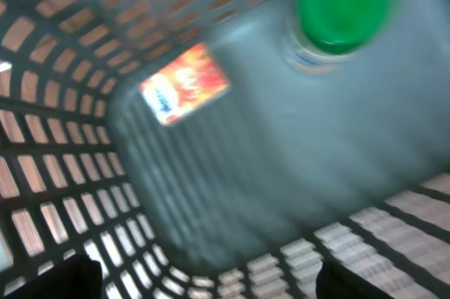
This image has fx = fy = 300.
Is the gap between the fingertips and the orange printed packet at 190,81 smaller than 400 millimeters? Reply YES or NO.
YES
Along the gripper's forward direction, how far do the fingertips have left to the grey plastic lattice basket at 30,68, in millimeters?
150 millimeters ahead.
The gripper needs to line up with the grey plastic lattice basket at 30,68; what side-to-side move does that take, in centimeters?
Approximately 12.5 centimeters left.
